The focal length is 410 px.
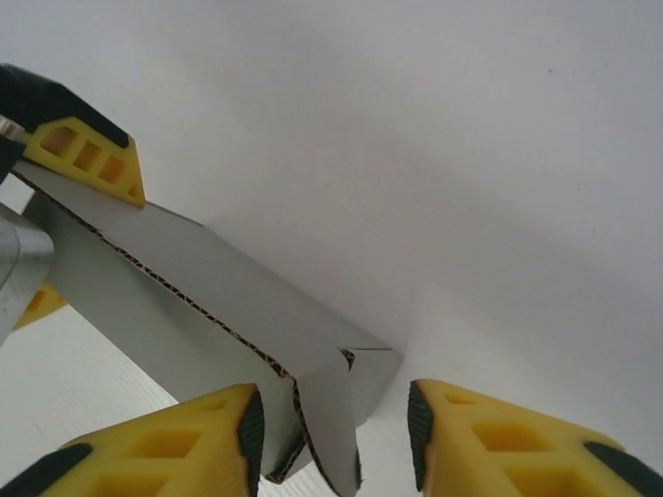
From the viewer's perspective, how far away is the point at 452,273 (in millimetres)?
213

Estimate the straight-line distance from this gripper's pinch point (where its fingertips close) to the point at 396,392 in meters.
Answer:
0.122

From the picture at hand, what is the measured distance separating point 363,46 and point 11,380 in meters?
0.318

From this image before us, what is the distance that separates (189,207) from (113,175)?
10.0 centimetres

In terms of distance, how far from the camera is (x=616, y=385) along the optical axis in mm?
183

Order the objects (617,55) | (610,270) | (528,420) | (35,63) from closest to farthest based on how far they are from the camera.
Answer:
(528,420), (610,270), (617,55), (35,63)

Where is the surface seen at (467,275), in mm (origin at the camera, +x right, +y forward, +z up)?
(70, 211, -15)

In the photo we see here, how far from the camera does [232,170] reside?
26.3cm

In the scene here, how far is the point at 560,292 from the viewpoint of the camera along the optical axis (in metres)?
0.198

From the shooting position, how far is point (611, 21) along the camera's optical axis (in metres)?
0.224

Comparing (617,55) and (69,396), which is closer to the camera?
(617,55)

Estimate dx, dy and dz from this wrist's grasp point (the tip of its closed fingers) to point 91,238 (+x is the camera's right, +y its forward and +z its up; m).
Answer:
(-0.082, 0.041, 0.039)

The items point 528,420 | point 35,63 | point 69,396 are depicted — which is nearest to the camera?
point 528,420

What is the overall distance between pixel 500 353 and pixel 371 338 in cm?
6.4

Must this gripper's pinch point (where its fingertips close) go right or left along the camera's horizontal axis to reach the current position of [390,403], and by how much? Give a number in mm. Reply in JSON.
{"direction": "right", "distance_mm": 28}

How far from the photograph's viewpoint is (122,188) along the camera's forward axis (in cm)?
16.9

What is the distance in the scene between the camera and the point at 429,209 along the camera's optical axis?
0.224 metres

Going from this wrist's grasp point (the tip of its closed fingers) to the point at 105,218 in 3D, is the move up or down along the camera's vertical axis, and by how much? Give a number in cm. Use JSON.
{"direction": "up", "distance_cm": 4.5}

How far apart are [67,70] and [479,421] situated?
393 mm

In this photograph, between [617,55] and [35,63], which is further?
[35,63]

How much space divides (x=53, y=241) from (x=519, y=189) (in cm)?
21.2

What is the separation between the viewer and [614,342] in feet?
0.614

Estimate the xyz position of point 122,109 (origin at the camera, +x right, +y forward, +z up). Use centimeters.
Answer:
(-15.8, 30.0, 10.4)

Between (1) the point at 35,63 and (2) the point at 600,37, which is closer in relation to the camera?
(2) the point at 600,37

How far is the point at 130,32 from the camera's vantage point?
31.9cm

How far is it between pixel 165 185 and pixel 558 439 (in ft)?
0.877

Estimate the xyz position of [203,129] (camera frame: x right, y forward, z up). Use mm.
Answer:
(-89, 277, 81)
